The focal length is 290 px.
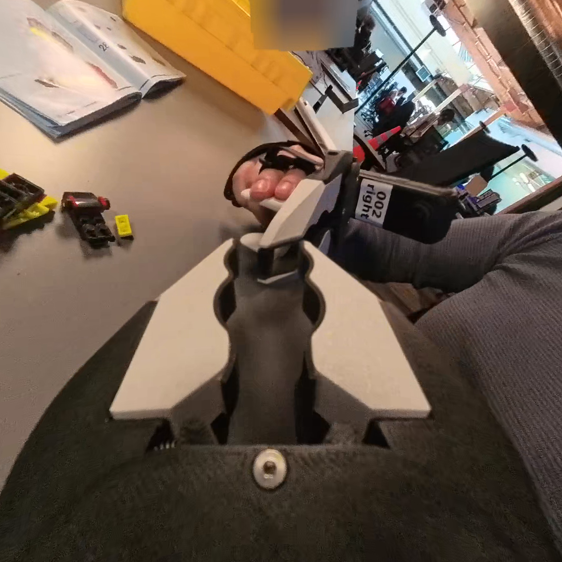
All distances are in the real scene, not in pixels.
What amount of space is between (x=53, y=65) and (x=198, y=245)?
184 millimetres

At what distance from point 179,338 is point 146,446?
0.029 m

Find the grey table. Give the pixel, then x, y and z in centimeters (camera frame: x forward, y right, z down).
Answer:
[41,301], at (14.6, -12.4, 1.0)

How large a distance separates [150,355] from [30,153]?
0.198 m

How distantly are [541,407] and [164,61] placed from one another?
534 millimetres

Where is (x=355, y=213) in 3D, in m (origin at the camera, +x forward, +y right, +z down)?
(0.283, 0.073, -0.067)

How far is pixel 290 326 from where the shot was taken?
273 mm

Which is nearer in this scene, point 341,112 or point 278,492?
point 278,492

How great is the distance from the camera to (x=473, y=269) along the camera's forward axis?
0.374 m

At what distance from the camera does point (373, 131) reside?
488.1cm

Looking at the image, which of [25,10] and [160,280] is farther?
[25,10]

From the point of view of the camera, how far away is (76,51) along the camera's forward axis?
0.798ft

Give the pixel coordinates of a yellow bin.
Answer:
[208, 22]

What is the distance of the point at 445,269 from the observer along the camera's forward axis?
39.2cm

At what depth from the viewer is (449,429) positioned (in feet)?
0.204

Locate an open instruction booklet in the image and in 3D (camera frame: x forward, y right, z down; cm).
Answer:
[41,59], at (21.7, -18.9, -17.5)

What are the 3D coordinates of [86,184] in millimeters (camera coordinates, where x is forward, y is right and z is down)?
(199, -138, -69)

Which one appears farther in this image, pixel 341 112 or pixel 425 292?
pixel 425 292

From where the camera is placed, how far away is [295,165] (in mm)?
208

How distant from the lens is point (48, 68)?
0.715 feet
